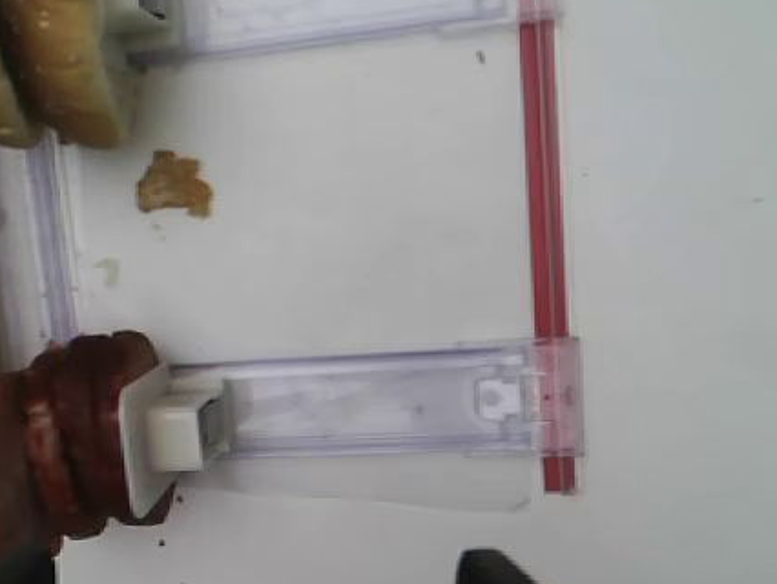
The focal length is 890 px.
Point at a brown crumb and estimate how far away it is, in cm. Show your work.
Location: (170, 185)
Edge pixels: (141, 180), (208, 185)
Span in the image = sqrt((208 - 141)**2 + (185 - 180)**2) = 67 px
Physical span ~ 2.3 cm
Distance from the camera = focal length * physical span / span in the image = 890 * 2.3 / 67 = 30.6 cm
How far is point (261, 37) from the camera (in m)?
0.285
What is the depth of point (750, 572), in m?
0.287
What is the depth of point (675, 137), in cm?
27.0
